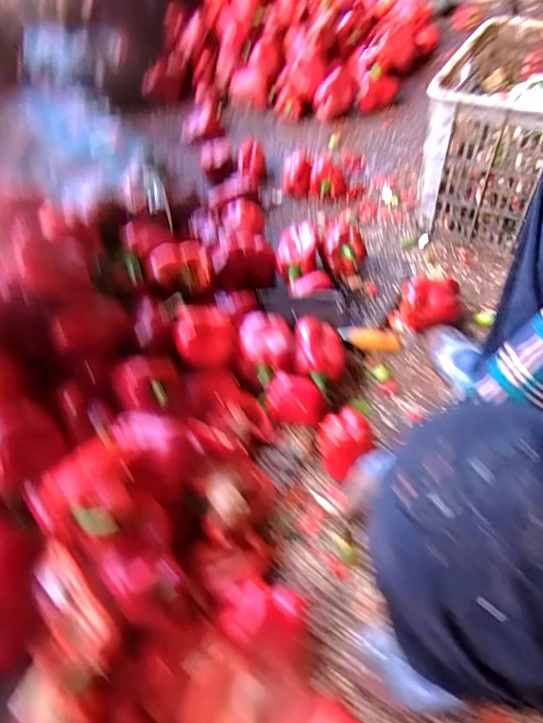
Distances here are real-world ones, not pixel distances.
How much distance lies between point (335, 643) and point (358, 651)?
0.031 meters

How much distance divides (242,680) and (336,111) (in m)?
1.397

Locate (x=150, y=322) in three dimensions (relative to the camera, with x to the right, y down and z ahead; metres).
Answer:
(-0.185, -0.060, 0.702)

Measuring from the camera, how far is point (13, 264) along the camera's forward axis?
2.074 feet

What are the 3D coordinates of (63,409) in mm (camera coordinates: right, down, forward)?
(-277, 64, 612)

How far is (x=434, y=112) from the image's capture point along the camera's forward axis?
805 millimetres

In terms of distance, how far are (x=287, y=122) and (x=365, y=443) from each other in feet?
3.709

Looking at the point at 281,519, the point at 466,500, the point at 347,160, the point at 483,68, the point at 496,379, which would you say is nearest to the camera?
the point at 466,500

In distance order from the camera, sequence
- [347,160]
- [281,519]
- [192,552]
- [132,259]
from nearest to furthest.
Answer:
[192,552] → [281,519] → [132,259] → [347,160]

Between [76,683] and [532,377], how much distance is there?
54.9 cm

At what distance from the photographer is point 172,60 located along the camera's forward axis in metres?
1.562

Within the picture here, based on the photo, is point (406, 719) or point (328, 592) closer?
point (406, 719)

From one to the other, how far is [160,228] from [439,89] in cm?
53.1

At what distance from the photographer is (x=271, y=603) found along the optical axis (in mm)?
544

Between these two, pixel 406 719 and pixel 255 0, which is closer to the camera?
pixel 406 719

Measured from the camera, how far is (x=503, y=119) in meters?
0.758

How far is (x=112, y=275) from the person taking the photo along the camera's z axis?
0.709 meters

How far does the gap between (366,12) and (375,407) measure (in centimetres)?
143.7

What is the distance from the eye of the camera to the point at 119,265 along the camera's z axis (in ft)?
2.420

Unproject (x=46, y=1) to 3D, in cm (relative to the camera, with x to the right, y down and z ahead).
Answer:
(-64.4, -103.2, 131.3)

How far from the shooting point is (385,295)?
89.7 centimetres

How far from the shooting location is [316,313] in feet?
2.725

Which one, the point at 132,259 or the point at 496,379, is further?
the point at 132,259
